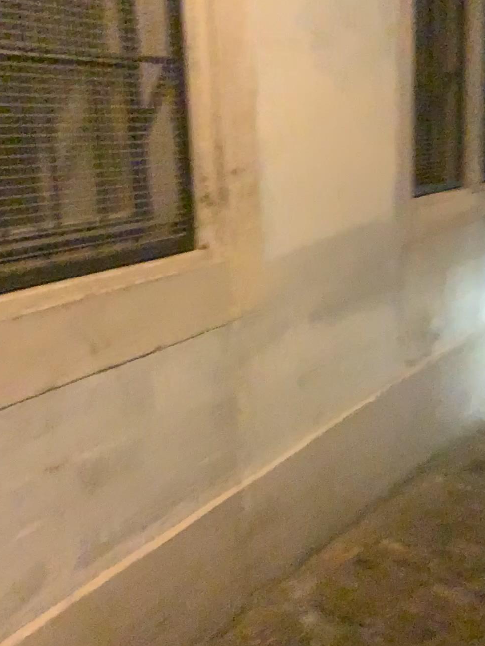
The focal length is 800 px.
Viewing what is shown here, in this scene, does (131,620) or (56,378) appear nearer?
(56,378)

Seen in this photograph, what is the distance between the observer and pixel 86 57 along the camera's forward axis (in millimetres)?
1645

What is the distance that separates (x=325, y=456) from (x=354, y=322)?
461 mm

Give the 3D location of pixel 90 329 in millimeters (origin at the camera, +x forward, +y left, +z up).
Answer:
(1605, 305, -13)

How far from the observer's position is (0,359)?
1.42m

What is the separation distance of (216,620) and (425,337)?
5.27 feet

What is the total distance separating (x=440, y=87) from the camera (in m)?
3.42

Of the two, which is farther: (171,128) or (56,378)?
(171,128)

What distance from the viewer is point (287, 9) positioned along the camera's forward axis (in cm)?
214

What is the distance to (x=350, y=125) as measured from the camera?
254cm

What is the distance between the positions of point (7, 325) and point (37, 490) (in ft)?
1.07

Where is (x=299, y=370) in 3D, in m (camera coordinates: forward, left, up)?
(2.38, -0.17, -0.14)

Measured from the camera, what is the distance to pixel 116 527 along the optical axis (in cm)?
173

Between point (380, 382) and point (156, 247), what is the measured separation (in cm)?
131

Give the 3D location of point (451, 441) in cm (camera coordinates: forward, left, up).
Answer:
(360, -95, -54)

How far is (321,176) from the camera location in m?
2.39

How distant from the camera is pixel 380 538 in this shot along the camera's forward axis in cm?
262

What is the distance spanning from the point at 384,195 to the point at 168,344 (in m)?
1.31

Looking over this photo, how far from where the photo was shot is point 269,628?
211cm

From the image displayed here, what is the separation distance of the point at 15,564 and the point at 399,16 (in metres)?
2.24
